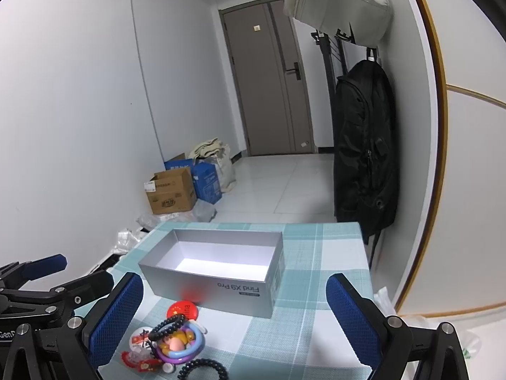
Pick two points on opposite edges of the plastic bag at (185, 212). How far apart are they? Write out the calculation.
Actual span ≈ 49.8 cm
Edges: (137, 220), (215, 208)
Span in the image = √((215 - 137)² + (220 - 208)²) = 79 px
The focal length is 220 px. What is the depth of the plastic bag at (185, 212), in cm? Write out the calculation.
Distance from the camera = focal length × actual span / span in the image = 220 × 49.8 / 79 = 138.7 cm
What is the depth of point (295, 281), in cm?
27.9
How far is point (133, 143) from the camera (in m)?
1.19
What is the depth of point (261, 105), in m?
2.34
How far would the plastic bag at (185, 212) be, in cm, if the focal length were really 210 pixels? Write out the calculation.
Distance from the camera = focal length × actual span / span in the image = 210 × 49.8 / 79 = 132.4 cm
